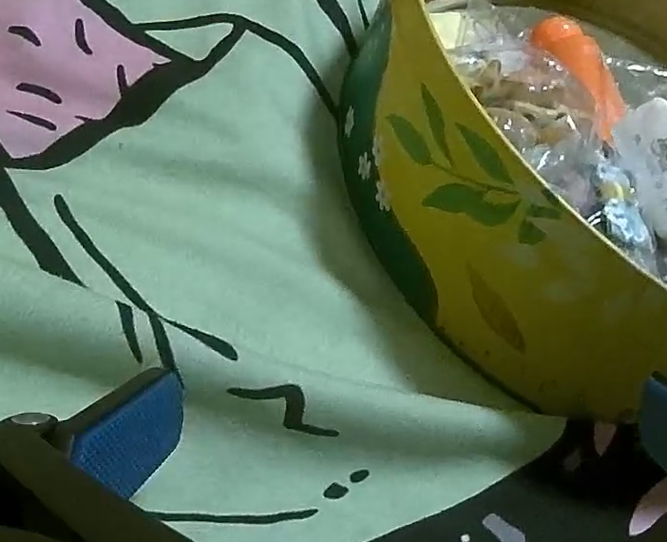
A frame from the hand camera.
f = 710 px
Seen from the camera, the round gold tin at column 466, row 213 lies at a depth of 21 centimetres.
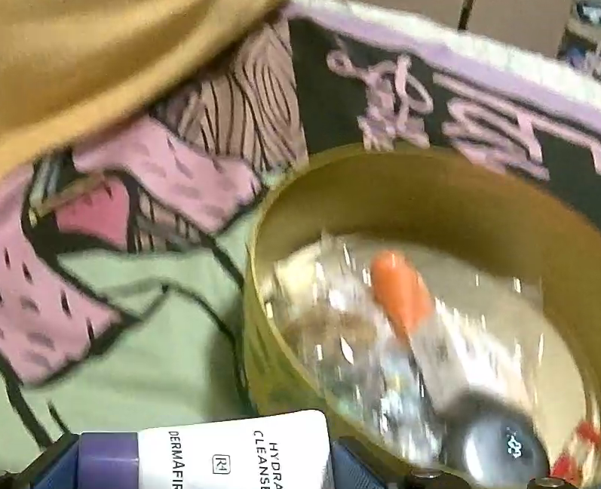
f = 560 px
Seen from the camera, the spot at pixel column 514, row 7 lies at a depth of 200 centimetres.
